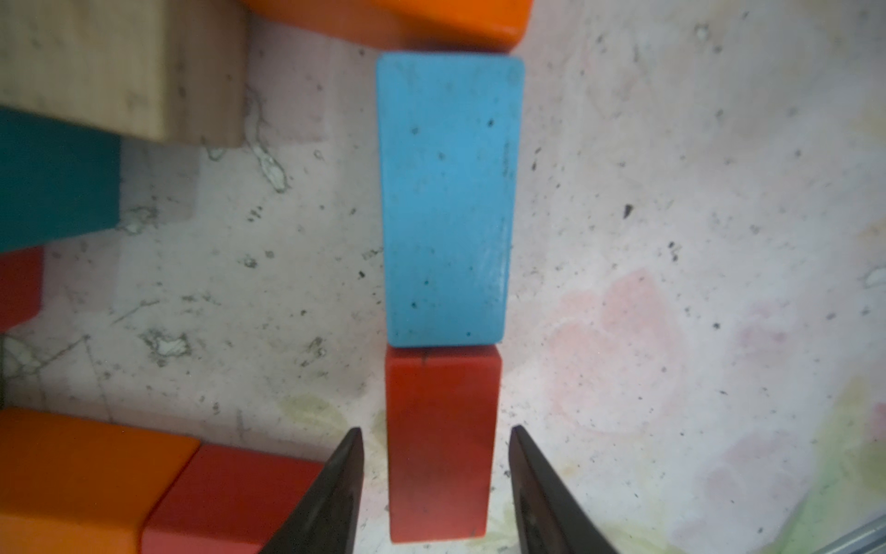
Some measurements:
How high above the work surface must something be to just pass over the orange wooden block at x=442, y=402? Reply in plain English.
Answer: It reaches 2.9 cm.
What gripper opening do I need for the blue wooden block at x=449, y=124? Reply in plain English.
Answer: 2.7 cm wide.
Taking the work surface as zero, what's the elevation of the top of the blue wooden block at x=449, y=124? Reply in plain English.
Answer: It reaches 2.9 cm.
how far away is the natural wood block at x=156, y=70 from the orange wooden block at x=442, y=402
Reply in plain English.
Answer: I'd say 8.5 cm.
